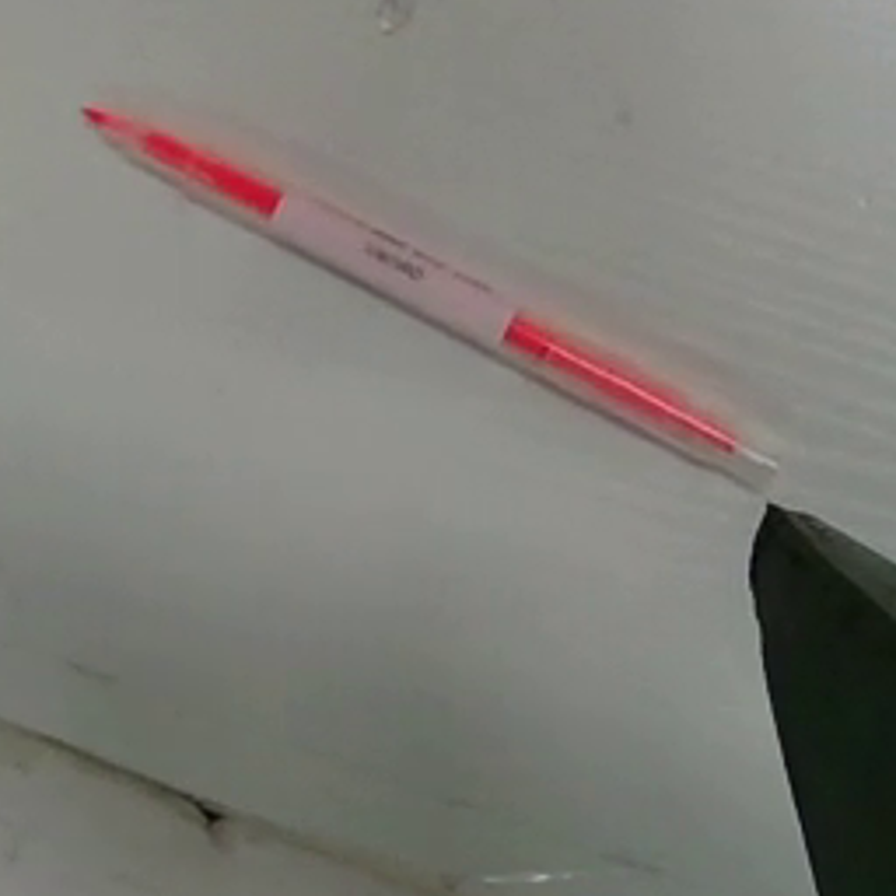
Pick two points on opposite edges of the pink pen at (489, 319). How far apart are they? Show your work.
Real size ≈ 14.5 cm
Opposite edges: (94, 109), (770, 469)
Apparent size = sqrt((770 - 94)^2 + (469 - 109)^2) = 766 px
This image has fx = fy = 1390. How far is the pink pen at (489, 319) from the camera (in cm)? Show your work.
Distance = focal length * real size / apparent size = 1390 * 14.5 / 766 = 26.3 cm
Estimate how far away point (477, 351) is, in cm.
25.8
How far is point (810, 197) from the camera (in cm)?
24.3
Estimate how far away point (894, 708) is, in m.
0.11
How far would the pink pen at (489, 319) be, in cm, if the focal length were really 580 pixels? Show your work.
Distance = focal length * real size / apparent size = 580 * 14.5 / 766 = 11.0 cm
